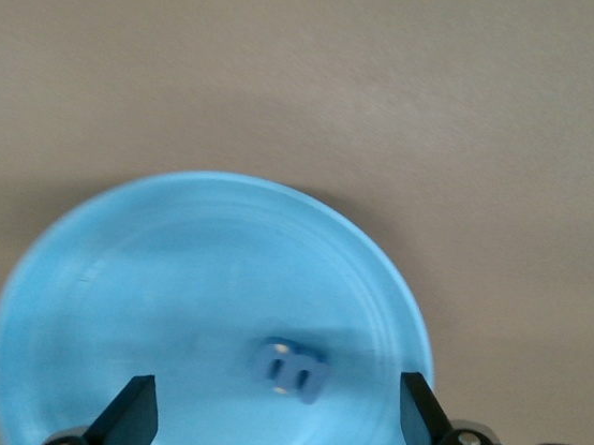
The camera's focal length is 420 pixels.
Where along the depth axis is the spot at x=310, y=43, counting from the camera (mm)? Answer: ~185 millimeters
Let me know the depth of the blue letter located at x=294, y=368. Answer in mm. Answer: ~194 millimeters
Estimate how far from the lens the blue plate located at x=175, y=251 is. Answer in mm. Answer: ~193 millimeters
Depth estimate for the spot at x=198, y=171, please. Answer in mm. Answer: ~194 millimeters
